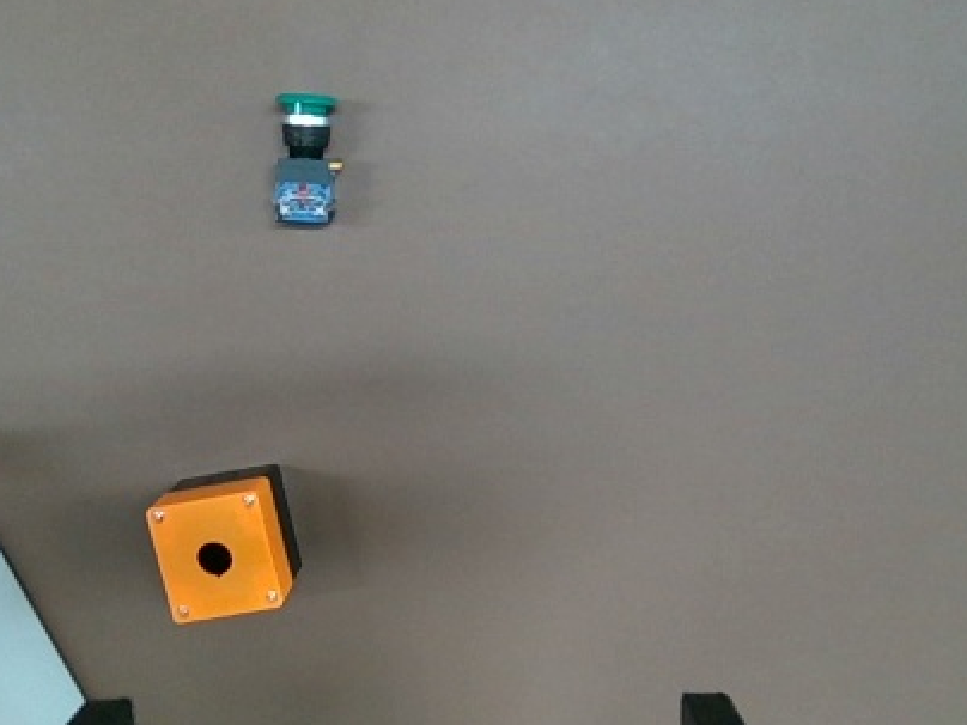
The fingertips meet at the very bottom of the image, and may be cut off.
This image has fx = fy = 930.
The approach-axis offset between the TCP and the orange box at <221, 532> is 40cm.
The horizontal offset in the image from the tool tip to the orange box at <221, 532> is 14cm to the left.
